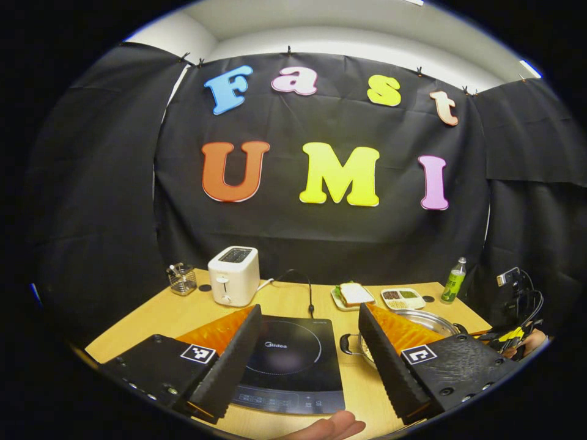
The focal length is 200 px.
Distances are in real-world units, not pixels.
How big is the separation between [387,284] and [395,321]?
0.848m

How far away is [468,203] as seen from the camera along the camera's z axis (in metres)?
0.736

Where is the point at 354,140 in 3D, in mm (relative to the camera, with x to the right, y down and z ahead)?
(267, -408, 784)

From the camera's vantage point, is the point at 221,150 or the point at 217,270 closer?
the point at 217,270

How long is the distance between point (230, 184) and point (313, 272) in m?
0.579

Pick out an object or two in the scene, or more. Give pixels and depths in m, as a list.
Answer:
- cooktop [287,360]: 0.286 m

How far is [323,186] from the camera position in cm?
80.7

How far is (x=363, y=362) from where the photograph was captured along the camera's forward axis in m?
0.291

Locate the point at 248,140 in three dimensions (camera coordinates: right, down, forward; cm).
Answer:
(-21.3, -41.0, 80.8)

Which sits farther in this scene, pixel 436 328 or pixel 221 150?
pixel 221 150

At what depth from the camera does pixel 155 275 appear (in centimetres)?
74.6

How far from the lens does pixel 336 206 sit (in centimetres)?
81.3

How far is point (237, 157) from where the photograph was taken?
2.676 ft

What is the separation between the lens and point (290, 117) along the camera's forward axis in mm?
793

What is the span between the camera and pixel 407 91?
0.717m

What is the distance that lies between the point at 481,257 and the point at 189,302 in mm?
1373

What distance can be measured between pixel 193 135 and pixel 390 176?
0.980m

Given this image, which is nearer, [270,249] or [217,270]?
[217,270]
